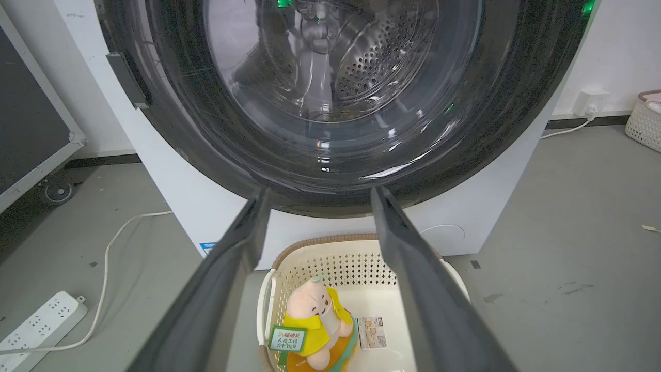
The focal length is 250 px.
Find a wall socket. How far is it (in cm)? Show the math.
Pixel: (593, 97)
Endpoints: (584, 116), (596, 89)
Span in the image = sqrt((596 - 584)^2 + (116 - 89)^2) = 30 px
Real span: about 9.9 cm
Distance from the camera = focal length * real span / span in the image = 250 * 9.9 / 30 = 82.5 cm
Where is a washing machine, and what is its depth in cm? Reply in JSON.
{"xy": [317, 99], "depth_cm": 36.5}
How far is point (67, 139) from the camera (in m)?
0.84
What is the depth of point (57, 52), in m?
0.74
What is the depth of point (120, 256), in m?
0.68
